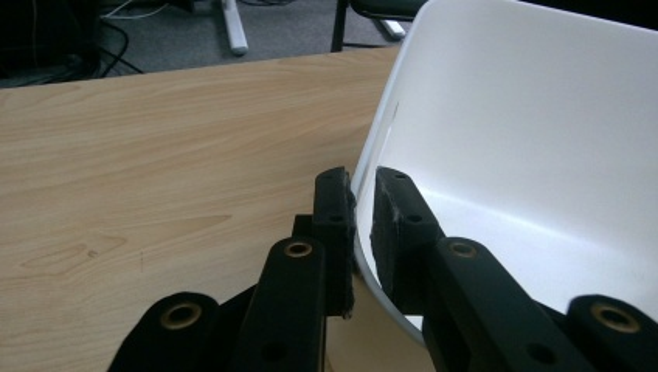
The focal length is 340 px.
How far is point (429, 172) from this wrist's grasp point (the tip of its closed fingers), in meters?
0.128

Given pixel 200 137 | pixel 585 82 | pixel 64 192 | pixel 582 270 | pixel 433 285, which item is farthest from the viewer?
pixel 200 137

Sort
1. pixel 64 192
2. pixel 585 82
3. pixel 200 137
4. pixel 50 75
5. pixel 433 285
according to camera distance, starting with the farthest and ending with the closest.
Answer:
pixel 50 75 > pixel 200 137 > pixel 64 192 > pixel 585 82 > pixel 433 285

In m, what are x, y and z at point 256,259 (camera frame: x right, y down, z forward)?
(-0.049, 0.051, 0.231)

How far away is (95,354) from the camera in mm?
189

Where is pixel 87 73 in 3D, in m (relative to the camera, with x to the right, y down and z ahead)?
(-0.932, -0.437, 1.294)

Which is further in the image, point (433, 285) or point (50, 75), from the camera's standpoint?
point (50, 75)

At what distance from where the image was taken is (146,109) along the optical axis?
315mm

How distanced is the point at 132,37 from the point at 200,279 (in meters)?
1.633

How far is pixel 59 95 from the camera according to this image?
0.318 m

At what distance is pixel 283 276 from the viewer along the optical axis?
6.3 cm

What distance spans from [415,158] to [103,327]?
0.218 m

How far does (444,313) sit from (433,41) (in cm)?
15.6

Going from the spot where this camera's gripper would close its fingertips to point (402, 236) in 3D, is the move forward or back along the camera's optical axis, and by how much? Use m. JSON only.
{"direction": "back", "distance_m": 0.037}

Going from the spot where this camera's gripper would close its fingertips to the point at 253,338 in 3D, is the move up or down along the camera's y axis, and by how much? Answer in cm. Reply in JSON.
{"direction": "down", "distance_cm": 1.6}

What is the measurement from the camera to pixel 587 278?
0.203 meters

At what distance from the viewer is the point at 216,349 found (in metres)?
0.057

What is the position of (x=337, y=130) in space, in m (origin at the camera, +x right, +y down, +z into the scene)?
(0.009, -0.052, 0.316)

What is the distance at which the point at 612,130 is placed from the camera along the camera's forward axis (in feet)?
0.614

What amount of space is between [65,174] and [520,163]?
0.332 metres

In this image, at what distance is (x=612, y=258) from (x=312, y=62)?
0.320m

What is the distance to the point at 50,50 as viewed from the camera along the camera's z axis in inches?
45.96

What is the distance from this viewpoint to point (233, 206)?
25.6cm

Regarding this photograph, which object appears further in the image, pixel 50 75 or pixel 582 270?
pixel 50 75

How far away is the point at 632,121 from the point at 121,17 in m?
1.938

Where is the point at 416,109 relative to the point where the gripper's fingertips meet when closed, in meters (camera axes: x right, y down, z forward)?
(0.043, -0.053, 0.090)

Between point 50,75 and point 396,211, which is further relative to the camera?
point 50,75
